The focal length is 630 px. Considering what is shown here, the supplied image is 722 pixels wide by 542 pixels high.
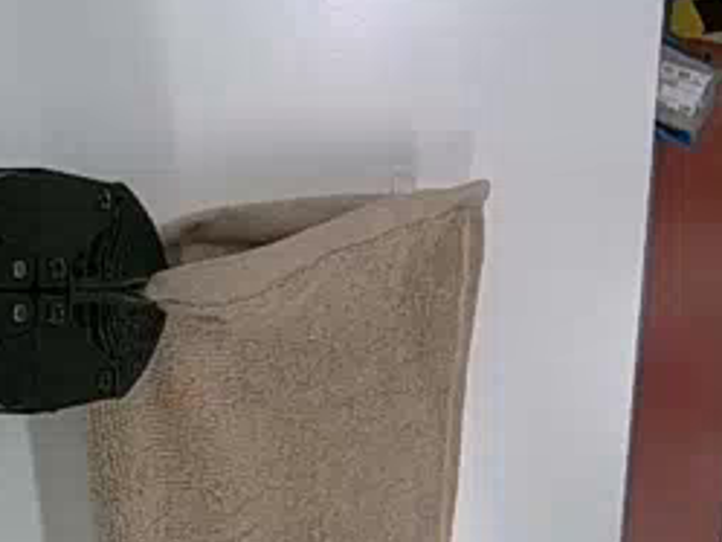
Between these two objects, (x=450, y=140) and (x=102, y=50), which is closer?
(x=102, y=50)

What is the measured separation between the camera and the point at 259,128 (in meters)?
0.243

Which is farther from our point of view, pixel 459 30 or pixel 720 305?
pixel 720 305

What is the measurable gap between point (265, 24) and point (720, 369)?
2.647 m

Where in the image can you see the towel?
(300, 424)

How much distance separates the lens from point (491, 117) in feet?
1.021

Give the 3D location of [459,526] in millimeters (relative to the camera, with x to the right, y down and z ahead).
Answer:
(56, 144, 347)

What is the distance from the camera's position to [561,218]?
0.355m

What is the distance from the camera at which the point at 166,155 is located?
225mm

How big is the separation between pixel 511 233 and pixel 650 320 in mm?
1903

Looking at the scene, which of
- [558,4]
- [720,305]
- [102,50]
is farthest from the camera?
[720,305]

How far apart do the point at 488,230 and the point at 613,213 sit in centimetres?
10.7

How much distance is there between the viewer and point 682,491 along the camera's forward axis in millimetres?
2378

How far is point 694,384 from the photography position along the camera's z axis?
7.492 feet

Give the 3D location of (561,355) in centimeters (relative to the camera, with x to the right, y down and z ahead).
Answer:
(12.1, 5.1, 37.6)

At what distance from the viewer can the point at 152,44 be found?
0.710 feet

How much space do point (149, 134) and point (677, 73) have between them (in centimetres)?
175.0

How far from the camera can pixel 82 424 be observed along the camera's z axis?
0.712ft
